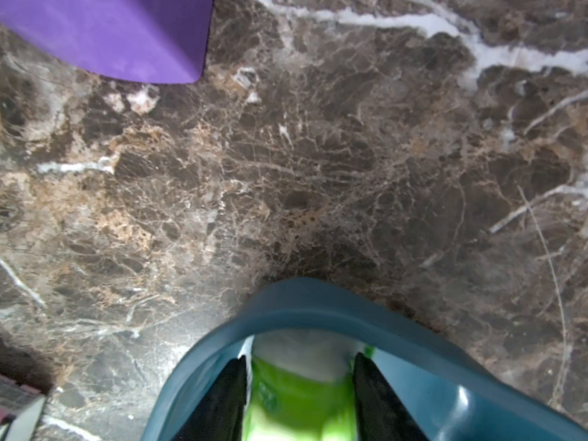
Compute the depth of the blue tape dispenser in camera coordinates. not in this picture
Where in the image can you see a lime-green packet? (x=299, y=397)
